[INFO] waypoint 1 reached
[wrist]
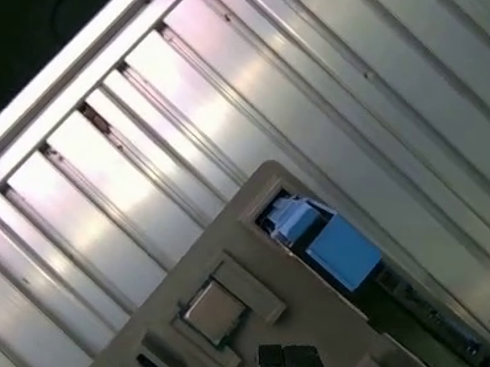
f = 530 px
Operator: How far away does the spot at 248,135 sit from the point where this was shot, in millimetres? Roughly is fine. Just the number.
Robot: 375
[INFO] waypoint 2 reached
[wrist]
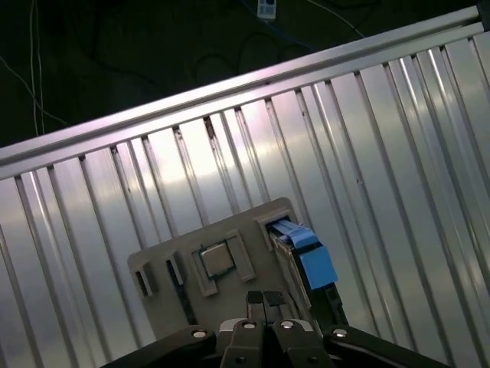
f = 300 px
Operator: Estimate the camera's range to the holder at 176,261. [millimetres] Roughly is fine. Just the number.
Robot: 347
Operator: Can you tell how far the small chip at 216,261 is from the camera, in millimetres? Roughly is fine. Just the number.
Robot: 352
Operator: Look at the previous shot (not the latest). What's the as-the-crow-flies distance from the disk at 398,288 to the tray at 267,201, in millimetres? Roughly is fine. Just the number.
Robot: 128
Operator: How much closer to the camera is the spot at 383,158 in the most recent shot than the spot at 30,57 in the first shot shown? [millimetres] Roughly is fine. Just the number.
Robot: 807
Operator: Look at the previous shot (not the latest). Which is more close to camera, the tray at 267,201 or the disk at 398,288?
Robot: disk
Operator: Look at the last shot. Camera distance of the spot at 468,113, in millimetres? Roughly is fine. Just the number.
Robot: 388
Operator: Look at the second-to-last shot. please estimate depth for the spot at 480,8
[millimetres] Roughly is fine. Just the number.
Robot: 380
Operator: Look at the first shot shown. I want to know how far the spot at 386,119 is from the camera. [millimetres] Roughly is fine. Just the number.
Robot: 379
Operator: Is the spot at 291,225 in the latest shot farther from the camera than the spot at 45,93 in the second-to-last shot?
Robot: nope
